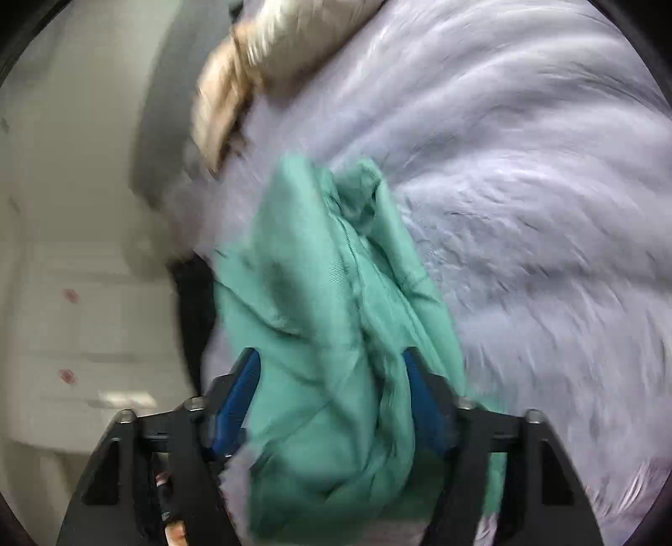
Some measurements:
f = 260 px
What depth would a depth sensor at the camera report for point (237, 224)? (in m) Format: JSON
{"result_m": 0.399}
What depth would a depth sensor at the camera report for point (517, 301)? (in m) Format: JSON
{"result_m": 0.094}
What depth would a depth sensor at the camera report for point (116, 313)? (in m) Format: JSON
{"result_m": 1.545}
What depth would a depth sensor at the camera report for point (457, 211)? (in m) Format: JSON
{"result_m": 0.119}
